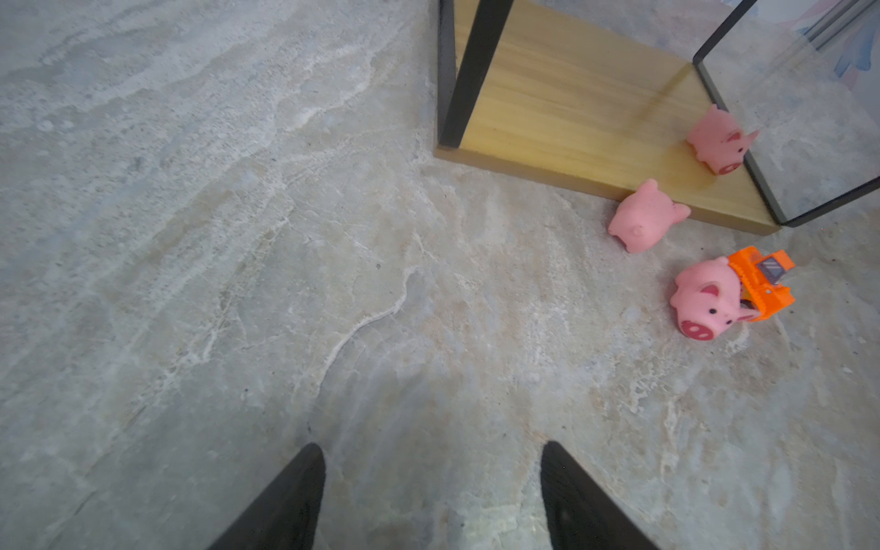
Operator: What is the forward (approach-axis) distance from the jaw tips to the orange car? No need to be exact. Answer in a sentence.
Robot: The remaining forward travel before the fingers are even with the orange car is 11 cm.
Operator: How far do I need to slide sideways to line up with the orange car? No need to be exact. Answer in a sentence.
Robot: Laterally, the orange car lies away from the gripper tips by 21 cm right.
